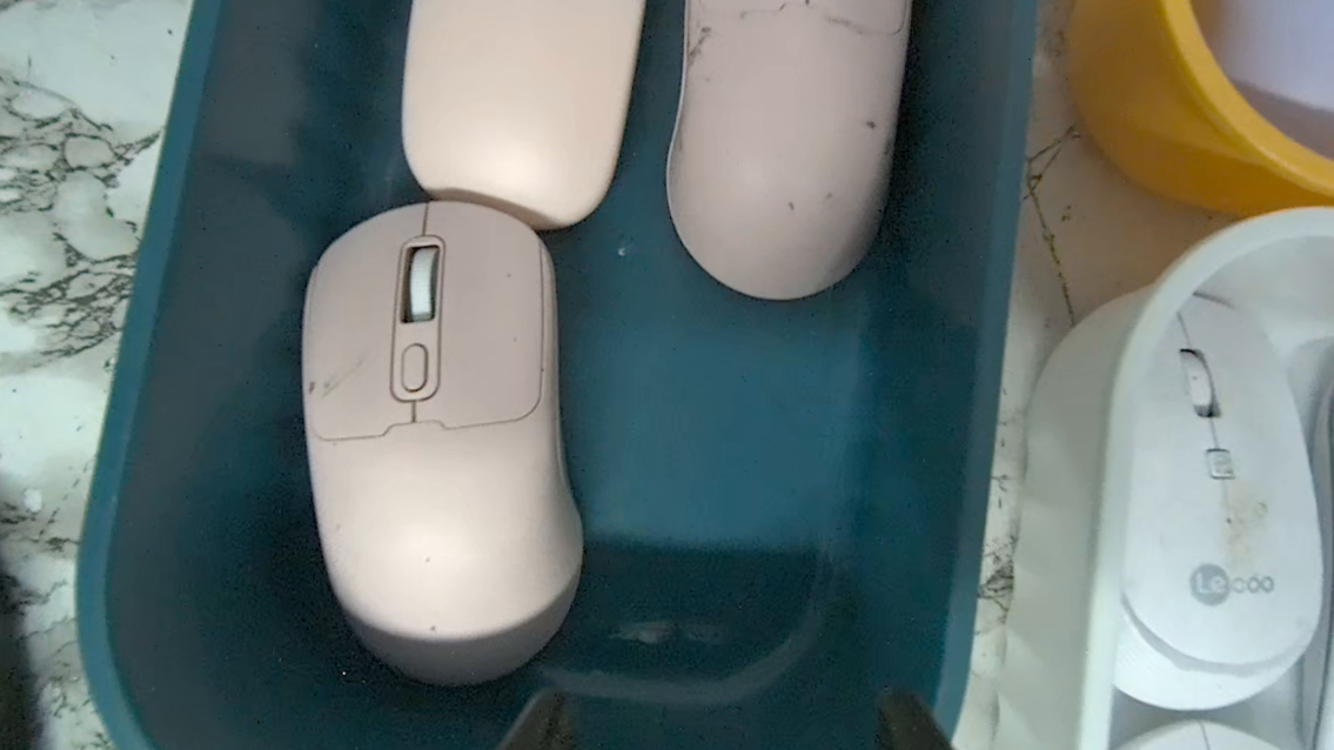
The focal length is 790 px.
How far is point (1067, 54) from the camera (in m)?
0.235
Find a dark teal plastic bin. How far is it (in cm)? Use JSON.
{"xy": [779, 440], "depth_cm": 21.8}
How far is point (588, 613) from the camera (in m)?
0.210
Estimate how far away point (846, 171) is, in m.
0.192
